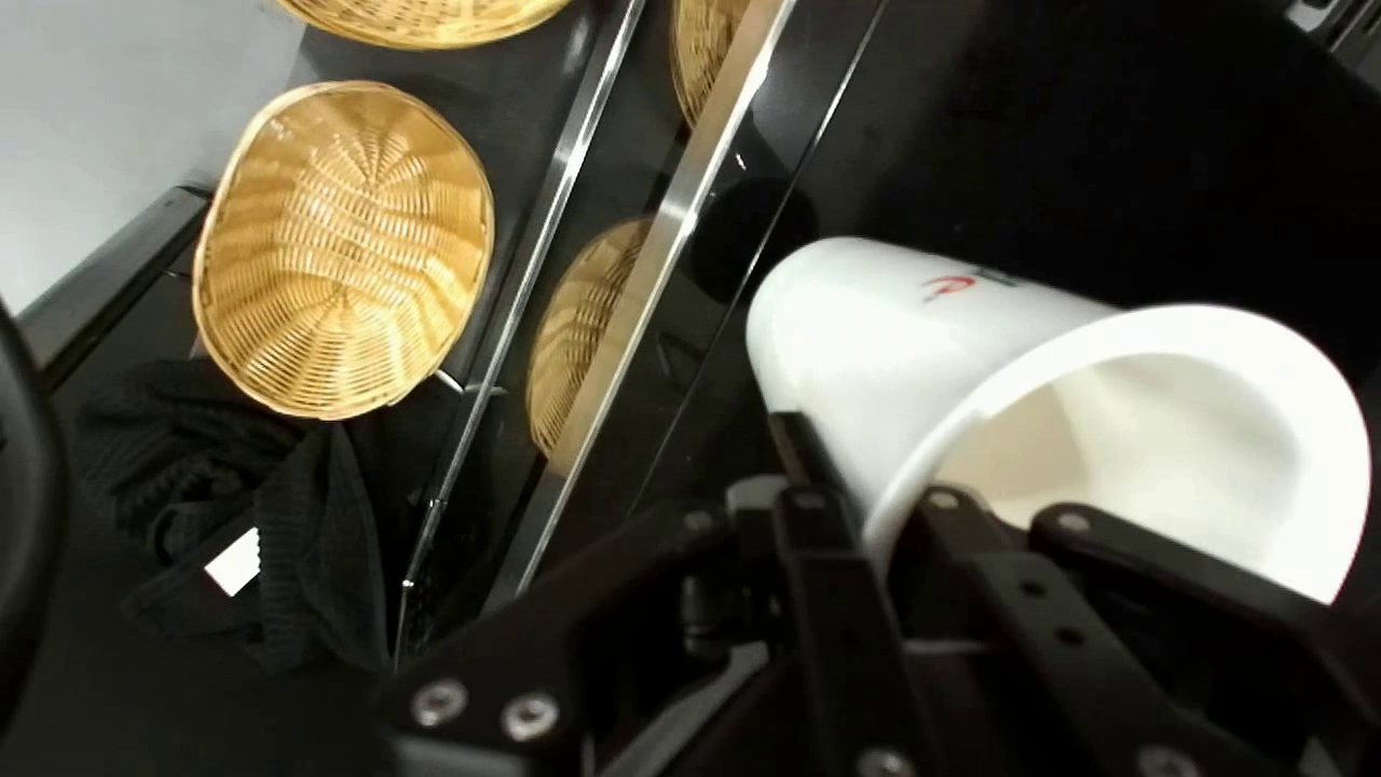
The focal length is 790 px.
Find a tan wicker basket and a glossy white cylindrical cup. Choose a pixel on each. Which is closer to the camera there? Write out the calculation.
Tan wicker basket: pixel (573, 325), depth ≈ 55.2 cm
Glossy white cylindrical cup: pixel (1152, 451), depth ≈ 16.9 cm
Depths: 16.9 < 55.2
Closer: glossy white cylindrical cup
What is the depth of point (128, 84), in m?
1.260
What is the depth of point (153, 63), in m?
1.255
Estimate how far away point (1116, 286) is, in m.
0.328
